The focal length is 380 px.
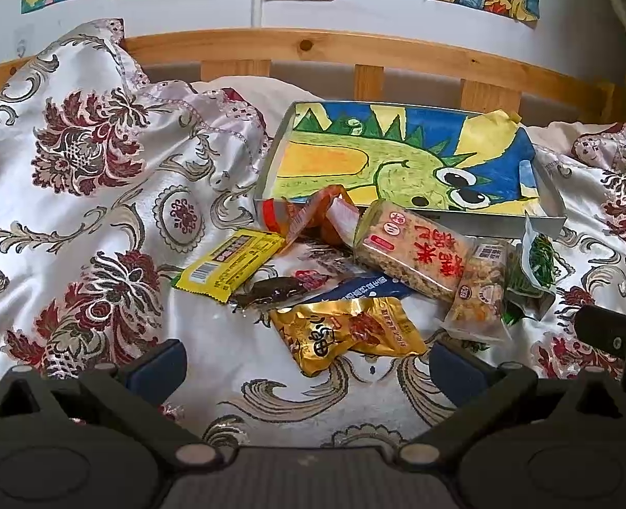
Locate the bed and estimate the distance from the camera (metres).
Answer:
(49, 203), 0.315 metres

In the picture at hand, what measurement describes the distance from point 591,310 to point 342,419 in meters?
0.140

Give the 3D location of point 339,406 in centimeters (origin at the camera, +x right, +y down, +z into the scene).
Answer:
(1.5, 8.5, 20.1)

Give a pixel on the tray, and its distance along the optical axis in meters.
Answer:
[548,223], 0.347 meters

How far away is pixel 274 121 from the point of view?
0.542 meters

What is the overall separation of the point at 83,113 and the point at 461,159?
49.5cm

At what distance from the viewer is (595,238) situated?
0.345 m

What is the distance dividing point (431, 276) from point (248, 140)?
31.7cm

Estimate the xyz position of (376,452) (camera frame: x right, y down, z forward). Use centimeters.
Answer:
(1.1, 3.5, 6.0)

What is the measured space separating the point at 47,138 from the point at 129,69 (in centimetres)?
18.3

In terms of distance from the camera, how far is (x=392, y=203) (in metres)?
0.346

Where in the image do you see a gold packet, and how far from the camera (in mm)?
(347, 331), 256 mm

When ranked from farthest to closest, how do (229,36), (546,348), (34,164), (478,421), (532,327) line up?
(229,36), (34,164), (532,327), (546,348), (478,421)

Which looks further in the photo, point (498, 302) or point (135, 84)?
point (135, 84)

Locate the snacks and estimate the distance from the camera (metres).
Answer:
[357,270], 0.318 metres

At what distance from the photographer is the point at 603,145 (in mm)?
408

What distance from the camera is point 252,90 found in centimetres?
53.7

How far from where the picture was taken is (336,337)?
251mm

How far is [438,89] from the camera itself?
1.896ft

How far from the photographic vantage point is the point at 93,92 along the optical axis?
383mm

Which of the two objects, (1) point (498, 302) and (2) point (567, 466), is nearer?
(2) point (567, 466)
